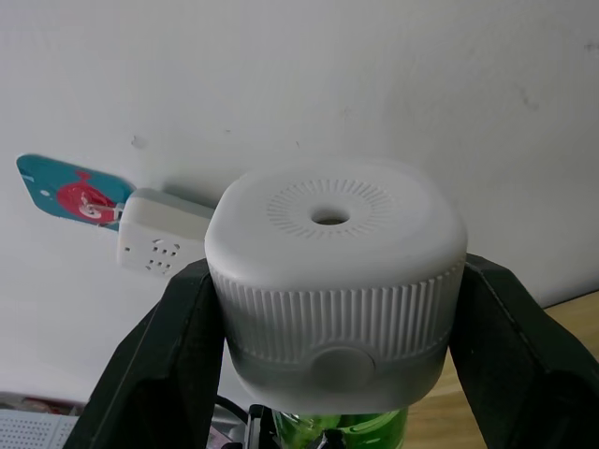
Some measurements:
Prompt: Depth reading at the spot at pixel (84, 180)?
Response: ~26.2 centimeters

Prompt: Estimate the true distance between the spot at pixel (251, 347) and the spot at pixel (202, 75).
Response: ~15.6 centimeters

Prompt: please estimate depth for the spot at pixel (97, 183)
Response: ~26.4 centimeters

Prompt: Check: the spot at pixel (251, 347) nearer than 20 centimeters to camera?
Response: yep

